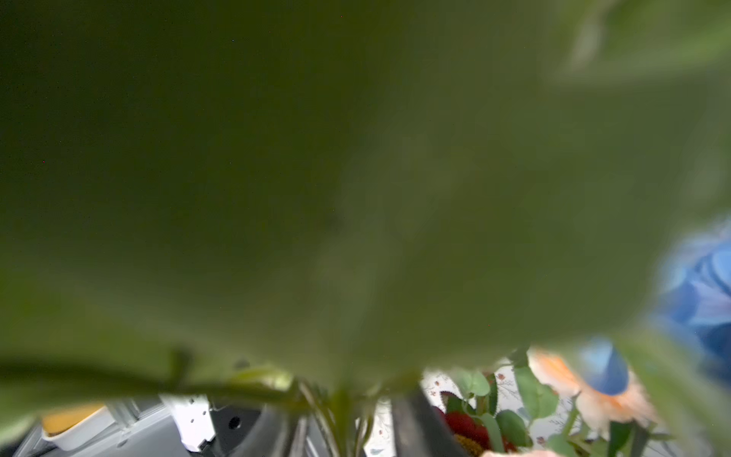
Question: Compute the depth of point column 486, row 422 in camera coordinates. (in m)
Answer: around 0.230 metres

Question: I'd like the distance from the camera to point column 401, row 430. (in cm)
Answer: around 7.3 centimetres

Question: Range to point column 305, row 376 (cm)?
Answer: around 10.8 centimetres

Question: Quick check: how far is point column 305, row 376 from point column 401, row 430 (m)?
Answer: around 0.049 metres

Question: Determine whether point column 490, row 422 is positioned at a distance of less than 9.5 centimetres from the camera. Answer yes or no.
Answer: no

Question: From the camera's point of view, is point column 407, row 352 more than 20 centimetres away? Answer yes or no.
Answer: no

